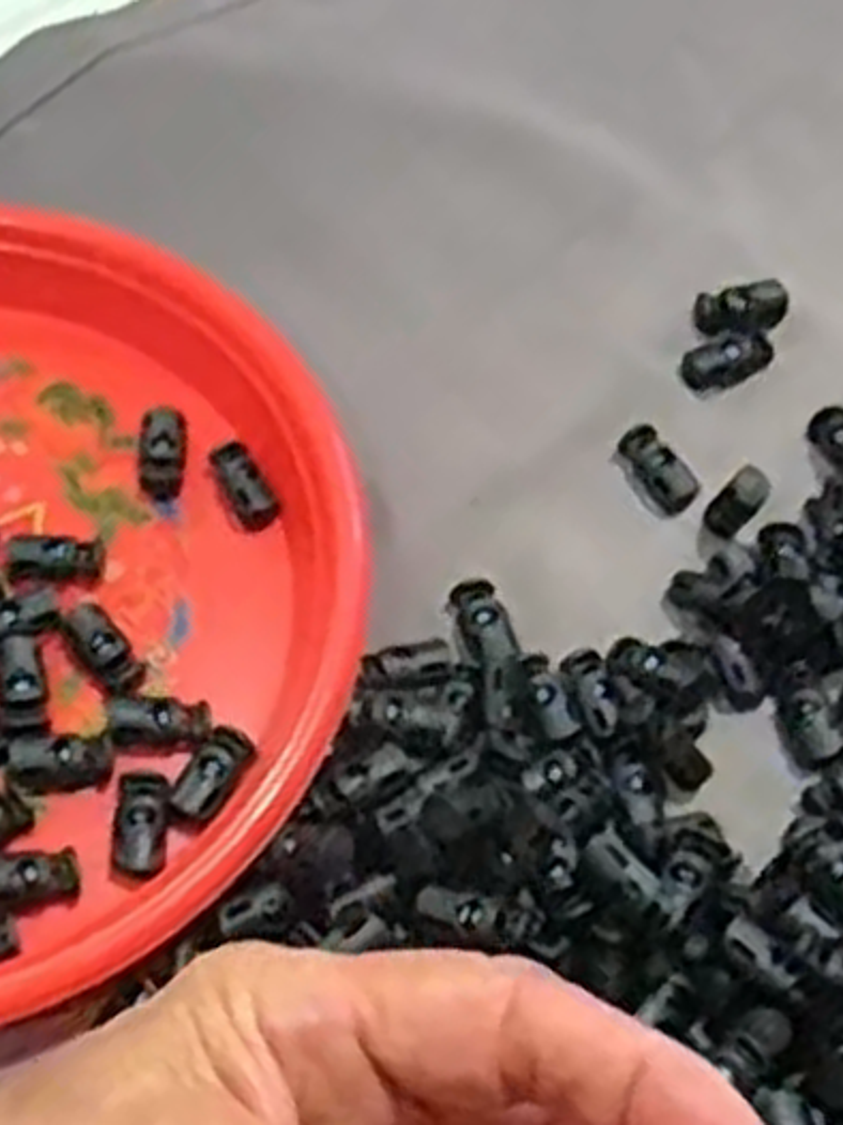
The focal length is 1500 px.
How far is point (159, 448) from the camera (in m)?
0.448
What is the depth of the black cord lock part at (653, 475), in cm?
44.3
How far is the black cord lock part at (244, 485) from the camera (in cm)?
44.4
